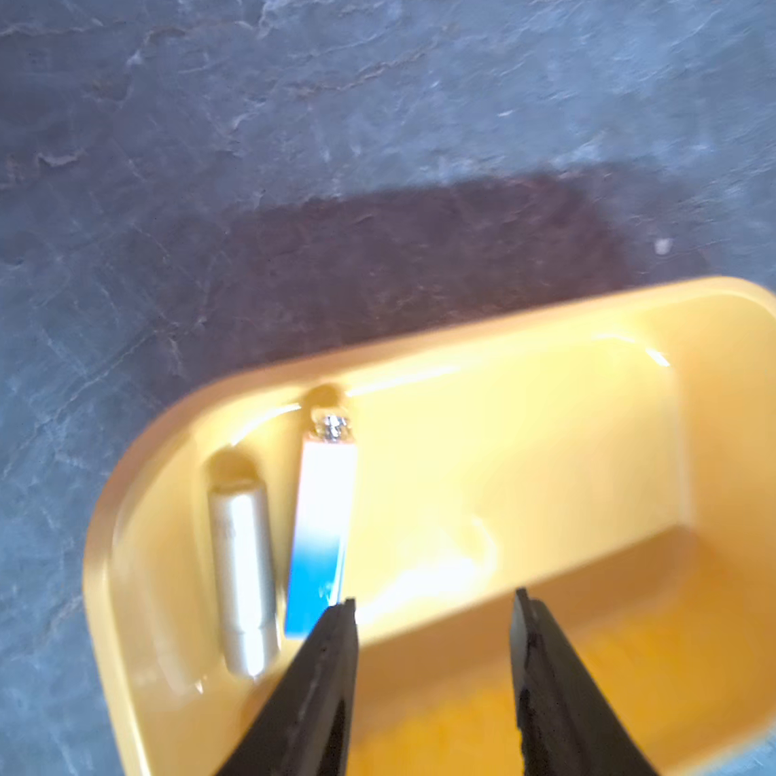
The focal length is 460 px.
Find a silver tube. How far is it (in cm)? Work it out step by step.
Location: (237, 508)
Endpoints: (236, 489), (254, 677)
Span in the image = √((254 − 236)² + (677 − 489)²) = 189 px
Actual span ≈ 6.7 cm
Distance from the camera = focal length × actual span ÷ span in the image = 460 × 6.7 ÷ 189 = 16.3 cm
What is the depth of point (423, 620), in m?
0.204
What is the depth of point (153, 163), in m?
0.170
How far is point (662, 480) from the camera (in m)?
0.233
